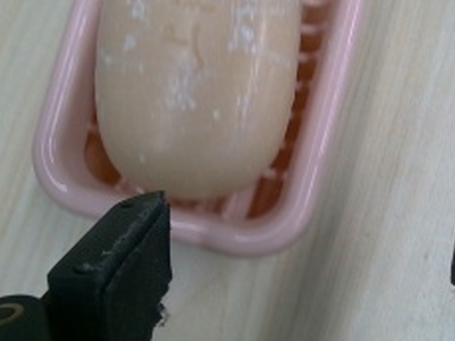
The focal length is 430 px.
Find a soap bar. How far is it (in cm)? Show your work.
Location: (200, 26)
Opposite edges: (95, 76), (295, 76)
Size in pixels = 295 - 95 = 200 px
True size: about 5.5 cm
Distance = focal length * true size / size in pixels = 430 * 5.5 / 200 = 11.8 cm
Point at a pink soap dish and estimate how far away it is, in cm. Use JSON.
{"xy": [250, 223], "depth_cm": 12.2}
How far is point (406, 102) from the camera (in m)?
0.153
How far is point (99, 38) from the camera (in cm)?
12.0
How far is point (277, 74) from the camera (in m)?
0.115
